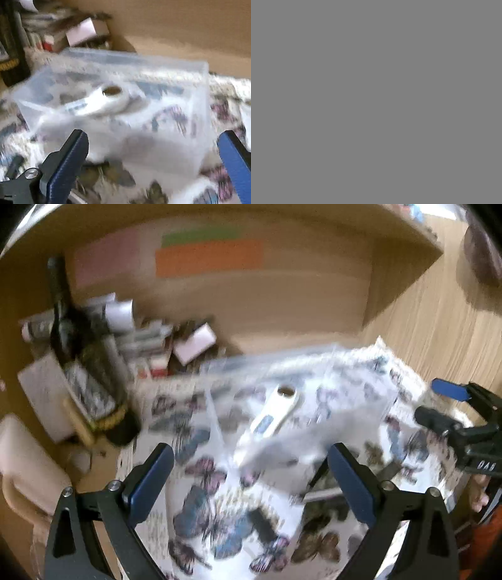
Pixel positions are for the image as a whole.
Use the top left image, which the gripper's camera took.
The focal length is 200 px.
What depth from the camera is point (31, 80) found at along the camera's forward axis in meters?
0.280

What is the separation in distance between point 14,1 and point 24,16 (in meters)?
0.043

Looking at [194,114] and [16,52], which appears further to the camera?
[16,52]

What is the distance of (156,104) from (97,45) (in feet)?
0.627

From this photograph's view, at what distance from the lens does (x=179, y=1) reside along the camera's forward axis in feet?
1.152

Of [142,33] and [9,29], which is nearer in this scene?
[9,29]

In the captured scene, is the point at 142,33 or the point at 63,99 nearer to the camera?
the point at 63,99

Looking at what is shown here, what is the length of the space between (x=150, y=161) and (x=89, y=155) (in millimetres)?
84

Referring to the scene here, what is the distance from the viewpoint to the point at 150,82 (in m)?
0.379

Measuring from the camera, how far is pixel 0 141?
27.9 centimetres

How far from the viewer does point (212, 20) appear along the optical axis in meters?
0.349

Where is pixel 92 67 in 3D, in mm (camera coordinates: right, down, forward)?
(-68, -70, 397)

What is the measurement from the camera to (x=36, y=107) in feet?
0.762

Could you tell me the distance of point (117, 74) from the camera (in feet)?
1.320

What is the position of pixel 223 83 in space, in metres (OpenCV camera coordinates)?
(0.187, -0.032, 0.344)

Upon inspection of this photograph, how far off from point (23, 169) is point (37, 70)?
0.852 ft

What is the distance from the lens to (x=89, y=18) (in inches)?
15.30
